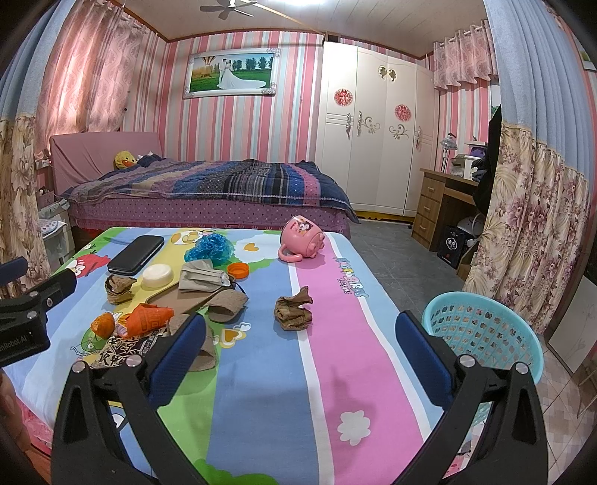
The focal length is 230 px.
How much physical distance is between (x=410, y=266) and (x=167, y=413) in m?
1.75

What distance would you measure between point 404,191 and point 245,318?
2772 millimetres

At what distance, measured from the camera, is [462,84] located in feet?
5.37

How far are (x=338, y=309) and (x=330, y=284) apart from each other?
0.213 ft

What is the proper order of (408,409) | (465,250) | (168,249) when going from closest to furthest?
(408,409) → (168,249) → (465,250)

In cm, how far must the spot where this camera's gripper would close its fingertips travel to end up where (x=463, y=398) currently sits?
9.9

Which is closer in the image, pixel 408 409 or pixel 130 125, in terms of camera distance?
pixel 408 409

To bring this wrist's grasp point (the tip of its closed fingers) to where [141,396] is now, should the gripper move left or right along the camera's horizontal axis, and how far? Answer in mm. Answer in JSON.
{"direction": "left", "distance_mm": 49}

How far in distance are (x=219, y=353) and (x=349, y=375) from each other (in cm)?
15.1

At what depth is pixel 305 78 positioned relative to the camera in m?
2.53

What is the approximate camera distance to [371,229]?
232.9 cm

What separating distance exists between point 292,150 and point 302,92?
2.766 feet

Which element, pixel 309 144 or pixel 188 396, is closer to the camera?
pixel 188 396

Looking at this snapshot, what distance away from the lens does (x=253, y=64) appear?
2.38 meters

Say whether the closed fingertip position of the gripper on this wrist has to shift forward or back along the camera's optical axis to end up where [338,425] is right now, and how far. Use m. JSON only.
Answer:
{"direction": "forward", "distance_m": 0.038}

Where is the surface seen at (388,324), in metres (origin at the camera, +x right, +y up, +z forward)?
(0.133, -0.117, 0.308)

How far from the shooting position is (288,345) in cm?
26.5

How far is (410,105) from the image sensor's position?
2.19 m

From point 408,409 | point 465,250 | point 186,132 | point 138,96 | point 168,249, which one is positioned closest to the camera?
point 408,409

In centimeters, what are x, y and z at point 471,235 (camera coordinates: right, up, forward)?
(143.0, 8.1, 151.9)

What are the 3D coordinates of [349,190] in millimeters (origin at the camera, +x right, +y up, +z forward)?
(574, 633, 2562)

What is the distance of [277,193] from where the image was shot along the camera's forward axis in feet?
3.88

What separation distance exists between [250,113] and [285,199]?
7.299 ft

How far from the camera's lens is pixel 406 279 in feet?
4.65

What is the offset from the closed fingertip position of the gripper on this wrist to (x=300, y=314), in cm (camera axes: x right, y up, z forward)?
(0.0, -5.5, 16.6)

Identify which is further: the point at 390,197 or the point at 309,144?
the point at 309,144

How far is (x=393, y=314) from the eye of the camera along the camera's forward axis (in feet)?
1.09
